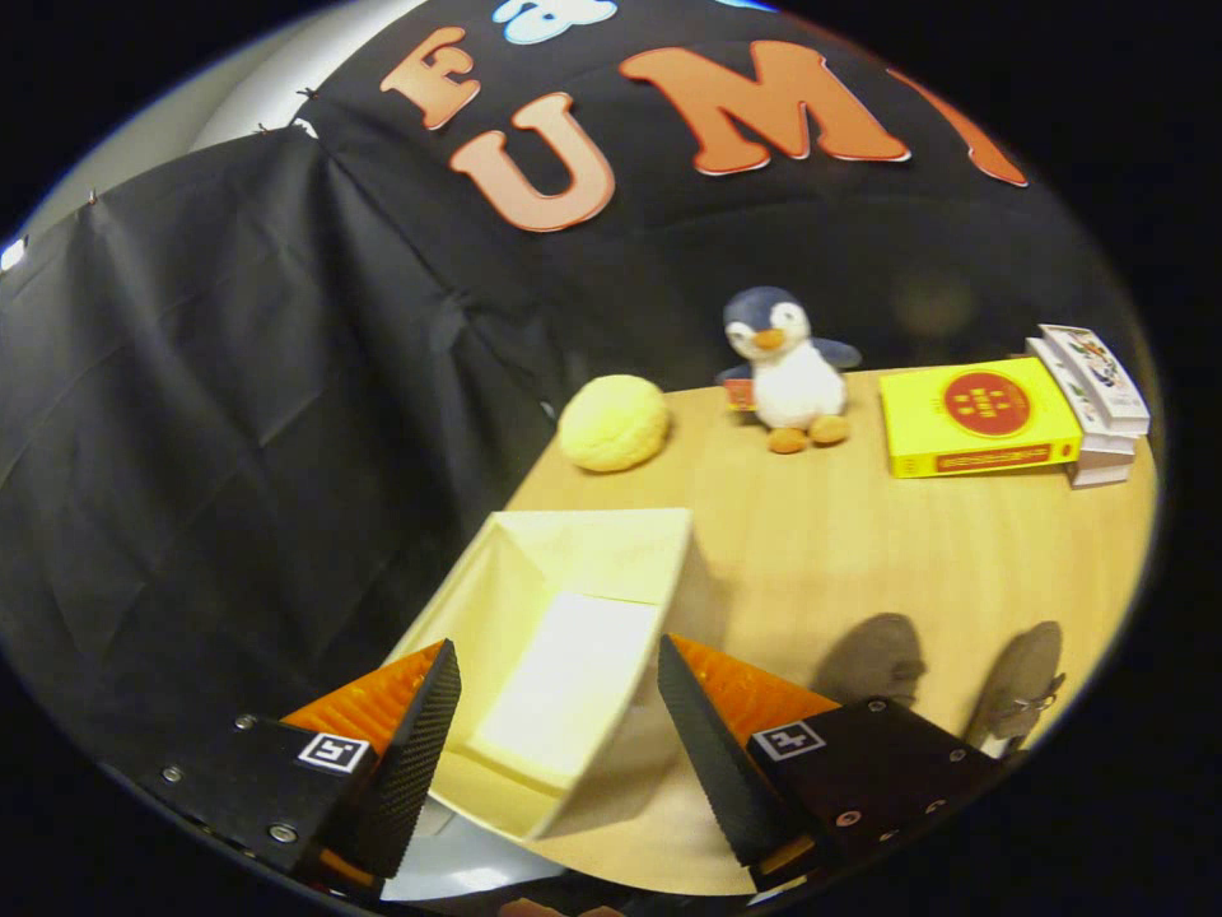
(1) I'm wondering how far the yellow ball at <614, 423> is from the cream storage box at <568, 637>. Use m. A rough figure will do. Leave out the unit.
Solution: 0.32
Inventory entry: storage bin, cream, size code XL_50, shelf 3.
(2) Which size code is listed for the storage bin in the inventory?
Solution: The listed size code is XL_50.
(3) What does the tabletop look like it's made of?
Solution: It looks like light-coloured wood or a wood-effect laminate.
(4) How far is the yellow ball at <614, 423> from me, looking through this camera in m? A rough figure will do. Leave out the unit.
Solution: 0.56
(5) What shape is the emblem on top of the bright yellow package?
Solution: The emblem is a round red circle.
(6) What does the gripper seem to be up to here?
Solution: It seems to be reaching toward the open cream bin, perhaps to grasp or move it.
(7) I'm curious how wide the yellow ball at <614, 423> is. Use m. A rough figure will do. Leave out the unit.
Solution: 0.16
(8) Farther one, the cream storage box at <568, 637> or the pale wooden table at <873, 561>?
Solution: cream storage box
